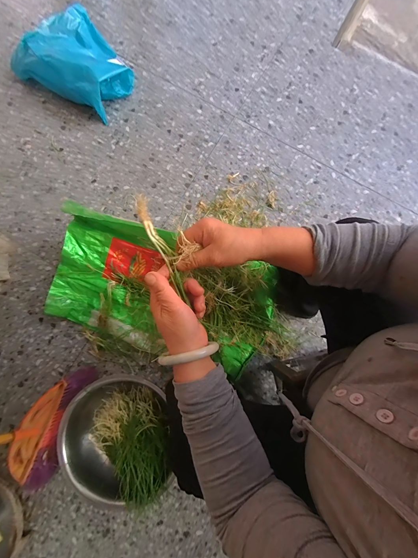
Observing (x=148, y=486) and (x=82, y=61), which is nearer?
(x=148, y=486)

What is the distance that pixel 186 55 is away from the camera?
0.97 m

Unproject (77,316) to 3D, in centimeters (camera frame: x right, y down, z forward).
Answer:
(-42.7, 12.8, 74.4)

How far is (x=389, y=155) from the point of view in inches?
33.60

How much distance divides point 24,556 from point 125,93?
1517mm

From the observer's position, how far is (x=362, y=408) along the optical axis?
211 mm

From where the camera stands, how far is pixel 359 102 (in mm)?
900

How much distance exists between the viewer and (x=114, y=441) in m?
0.59

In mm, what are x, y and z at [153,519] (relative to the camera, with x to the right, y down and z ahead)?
(-167, 722, 639)

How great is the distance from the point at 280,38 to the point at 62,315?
1290 millimetres

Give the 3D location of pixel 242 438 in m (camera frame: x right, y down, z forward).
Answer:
(0.040, 0.190, 0.261)

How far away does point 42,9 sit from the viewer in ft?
3.44

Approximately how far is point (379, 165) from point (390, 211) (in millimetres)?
173

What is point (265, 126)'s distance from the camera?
88.3cm

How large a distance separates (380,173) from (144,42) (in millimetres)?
1026

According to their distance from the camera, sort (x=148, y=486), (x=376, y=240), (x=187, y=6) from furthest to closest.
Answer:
(x=187, y=6), (x=148, y=486), (x=376, y=240)

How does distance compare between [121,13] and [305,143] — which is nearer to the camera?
[305,143]

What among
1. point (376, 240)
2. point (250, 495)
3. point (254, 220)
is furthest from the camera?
point (254, 220)

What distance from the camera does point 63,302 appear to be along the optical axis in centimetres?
73.2

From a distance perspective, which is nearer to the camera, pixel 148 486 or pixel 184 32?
pixel 148 486

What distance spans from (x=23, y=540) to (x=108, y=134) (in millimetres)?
1301

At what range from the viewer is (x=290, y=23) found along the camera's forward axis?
0.98m

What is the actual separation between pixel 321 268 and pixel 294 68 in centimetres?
100.1
